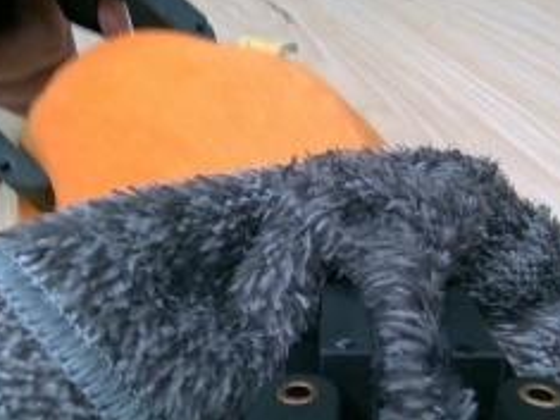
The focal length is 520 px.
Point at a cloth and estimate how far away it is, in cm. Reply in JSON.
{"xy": [103, 344], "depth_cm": 7.9}
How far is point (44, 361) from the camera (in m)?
0.078
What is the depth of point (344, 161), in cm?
9.7
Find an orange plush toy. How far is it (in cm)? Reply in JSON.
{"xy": [172, 108], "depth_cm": 12.0}
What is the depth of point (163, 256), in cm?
8.5
